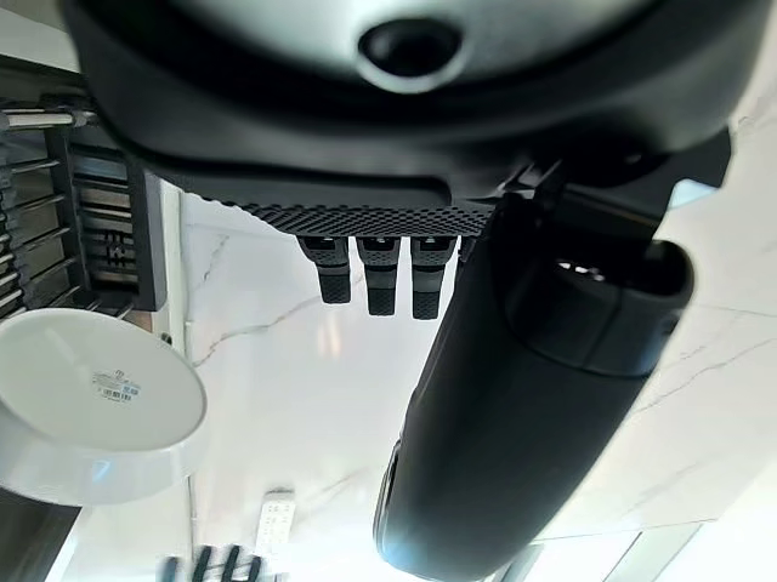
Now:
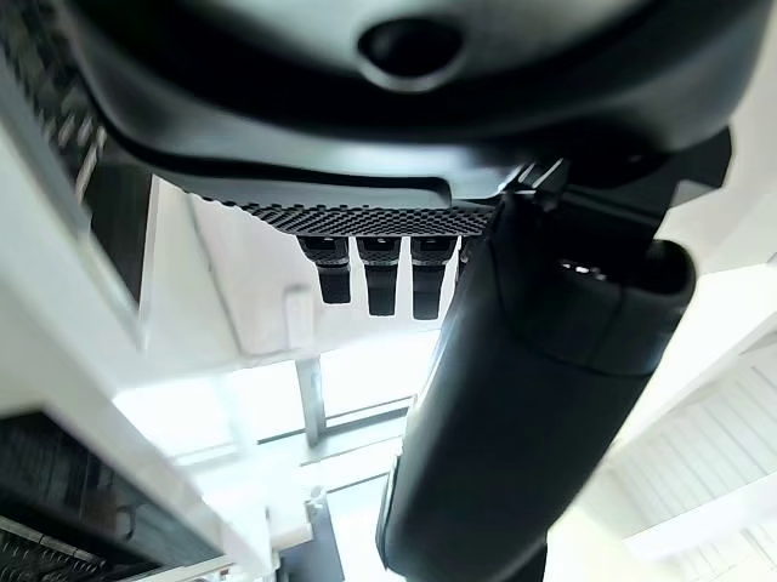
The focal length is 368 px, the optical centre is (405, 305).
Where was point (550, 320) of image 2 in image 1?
on the gripper
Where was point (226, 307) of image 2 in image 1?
[184, 502]
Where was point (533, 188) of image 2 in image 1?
on the gripper
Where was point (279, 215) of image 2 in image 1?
on the gripper
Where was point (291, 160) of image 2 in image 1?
on the gripper
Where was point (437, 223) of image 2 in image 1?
on the gripper
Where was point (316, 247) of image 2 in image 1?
on the gripper
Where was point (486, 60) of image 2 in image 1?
on the gripper
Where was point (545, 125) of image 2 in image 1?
on the gripper
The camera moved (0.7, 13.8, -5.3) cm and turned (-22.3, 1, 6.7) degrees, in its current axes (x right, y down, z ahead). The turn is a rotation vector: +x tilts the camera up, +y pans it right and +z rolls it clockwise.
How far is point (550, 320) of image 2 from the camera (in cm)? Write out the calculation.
Same point in image 1: it moves with the camera, so can't triangulate
Depth by eye: about 5.4 cm
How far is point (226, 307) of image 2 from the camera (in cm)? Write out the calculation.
Same point in image 1: (184, 502)
Lens distortion: small
Without the rotation = (184, 502) rotated by (22.3, -1, -6.7) degrees = (217, 365)
Disparity in y = 365 - 307 = 58 px
Pixels from centre = 365 - 305 = 60 px
Depth = (focal length * move down - pixels from centre * move ahead) / disparity = (368 * 13.8 - 60 * (-5.3)) / 58 = (5078.4 - (-318)) / 58 = 5396.4 / 58 = 93.0 cm
